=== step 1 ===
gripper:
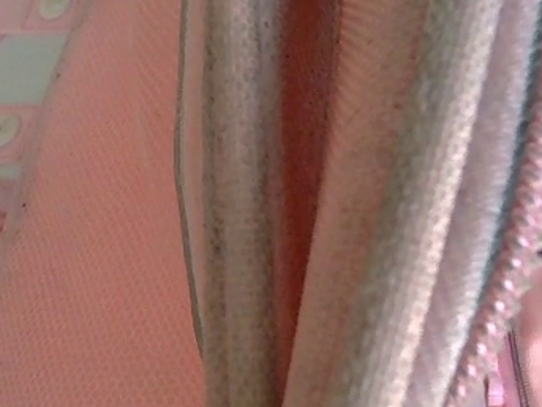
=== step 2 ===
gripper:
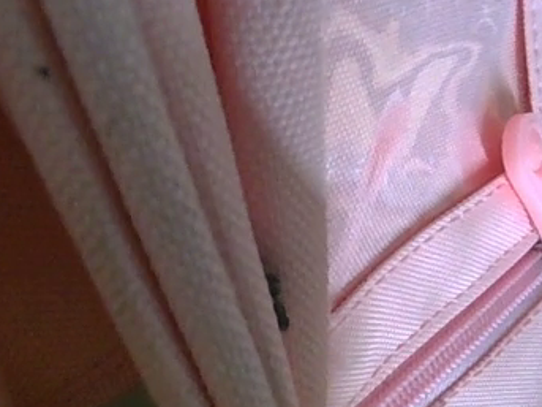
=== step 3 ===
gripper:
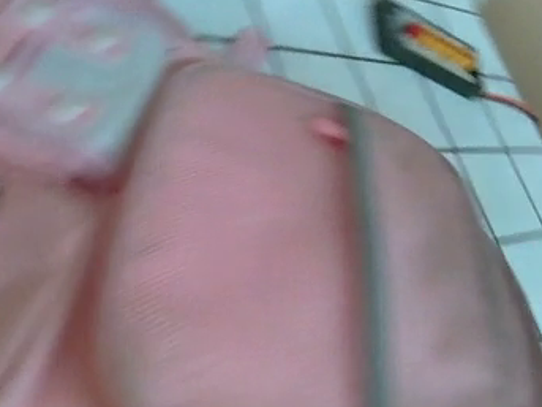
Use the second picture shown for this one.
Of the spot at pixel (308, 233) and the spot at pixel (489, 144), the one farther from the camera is the spot at pixel (489, 144).
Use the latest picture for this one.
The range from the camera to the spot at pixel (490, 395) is 25 centimeters.
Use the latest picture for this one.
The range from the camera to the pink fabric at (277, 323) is 24 centimeters.
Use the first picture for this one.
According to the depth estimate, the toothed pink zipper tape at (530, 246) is 6 centimeters from the camera.
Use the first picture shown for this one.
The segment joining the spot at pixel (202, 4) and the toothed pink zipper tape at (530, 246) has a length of 4 centimeters.
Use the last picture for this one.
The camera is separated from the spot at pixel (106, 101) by 28 centimeters.
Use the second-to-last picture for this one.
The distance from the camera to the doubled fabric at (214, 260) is 6 centimeters.
